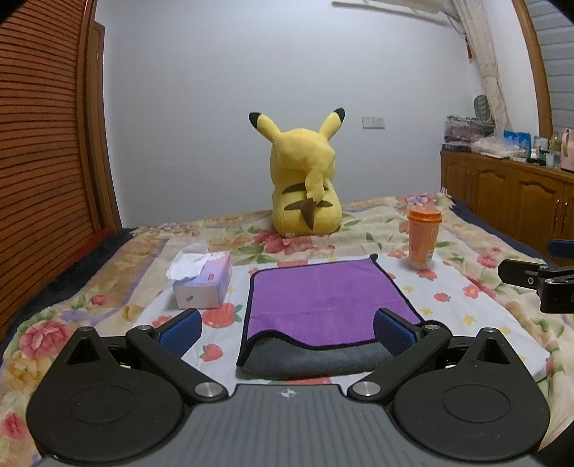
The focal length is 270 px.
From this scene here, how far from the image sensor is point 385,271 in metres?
0.571

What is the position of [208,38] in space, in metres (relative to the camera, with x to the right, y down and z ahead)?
(-0.565, -1.455, 1.354)

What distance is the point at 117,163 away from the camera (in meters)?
1.613

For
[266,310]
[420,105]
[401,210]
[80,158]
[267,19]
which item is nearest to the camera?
[266,310]

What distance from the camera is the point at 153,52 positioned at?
1333 millimetres

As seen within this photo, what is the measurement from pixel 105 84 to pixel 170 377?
227.3 cm

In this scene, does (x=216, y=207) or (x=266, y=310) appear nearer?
(x=266, y=310)

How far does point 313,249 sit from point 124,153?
168.2 centimetres

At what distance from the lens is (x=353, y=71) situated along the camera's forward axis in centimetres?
153.3

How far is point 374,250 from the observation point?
0.722 metres

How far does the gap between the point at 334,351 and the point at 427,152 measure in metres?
1.947

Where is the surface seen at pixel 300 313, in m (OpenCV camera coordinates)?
(0.017, 0.109, 0.446)

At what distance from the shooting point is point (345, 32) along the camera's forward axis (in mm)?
1412

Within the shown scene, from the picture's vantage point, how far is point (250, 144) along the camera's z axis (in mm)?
1683

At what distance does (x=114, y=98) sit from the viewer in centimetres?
142.0

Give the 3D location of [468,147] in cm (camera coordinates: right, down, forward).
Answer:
(122.5, -69.7, 143.9)

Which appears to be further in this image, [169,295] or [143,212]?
[143,212]

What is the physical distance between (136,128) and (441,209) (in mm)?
1953

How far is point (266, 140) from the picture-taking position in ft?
5.525

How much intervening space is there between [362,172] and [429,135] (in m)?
0.640

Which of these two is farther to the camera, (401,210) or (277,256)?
(401,210)

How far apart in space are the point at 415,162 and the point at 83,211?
6.757 feet

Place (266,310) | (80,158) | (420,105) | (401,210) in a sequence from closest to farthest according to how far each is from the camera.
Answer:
(266,310) → (80,158) → (401,210) → (420,105)
